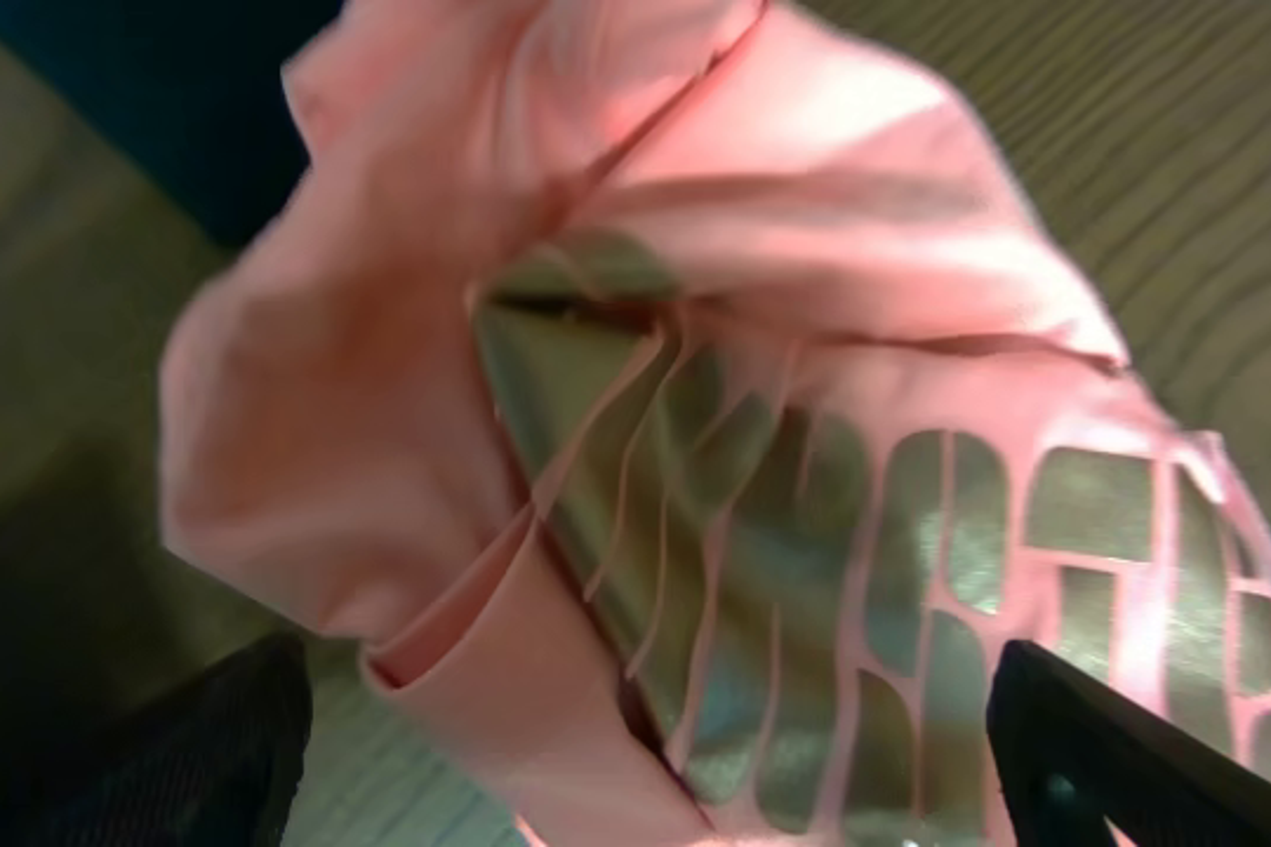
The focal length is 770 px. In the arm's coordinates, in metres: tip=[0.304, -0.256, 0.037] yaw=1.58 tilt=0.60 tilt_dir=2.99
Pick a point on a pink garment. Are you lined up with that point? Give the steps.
Pink garment: pixel (799, 474)
Spot straight below the gripper: (644, 693)
Offset right in the image ≈ 0.022 m
Offset up in the image ≈ 0.029 m
Image right, in the arm's axes = (cos(yaw), sin(yaw)) = (cos(1.58), sin(1.58)) = (-0.009, 1.000)
Image up, in the arm's axes = (-sin(yaw), cos(yaw)) = (-1.000, -0.009)
Move = offset right · image right + offset up · image up = 0.022 · (-0.009, 1.000) + 0.029 · (-1.000, -0.009) = (-0.029, 0.022) m
Target = tip + move = (0.304, -0.256) + (-0.029, 0.022) = (0.275, -0.234) m
Length of the move = √((-0.029)² + 0.022²) = 0.036 m
Lined up (within 0.02 m)? 0.036 ≥ 0.02, so no
